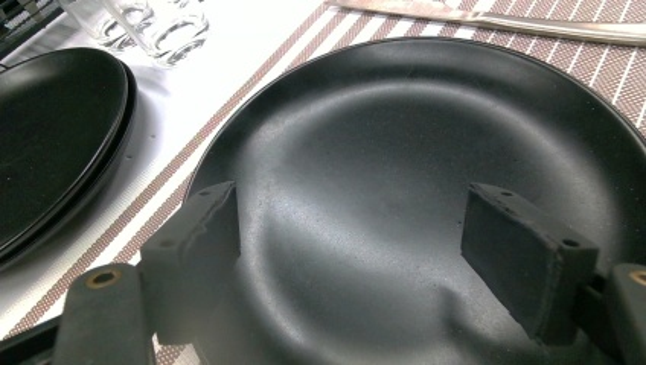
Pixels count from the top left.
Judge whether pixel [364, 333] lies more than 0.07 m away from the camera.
yes

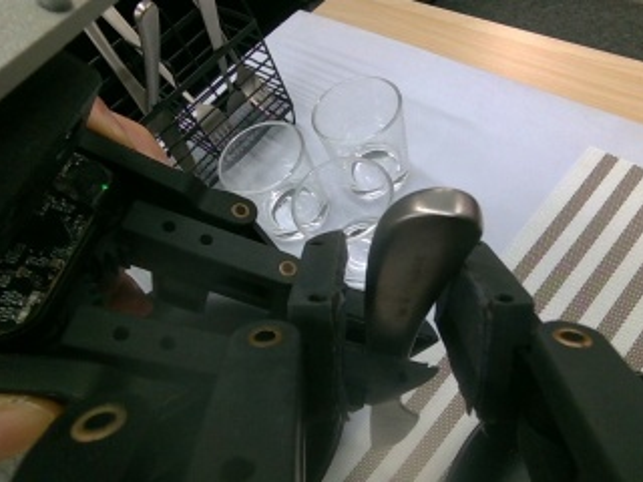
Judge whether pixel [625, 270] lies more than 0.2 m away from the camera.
yes

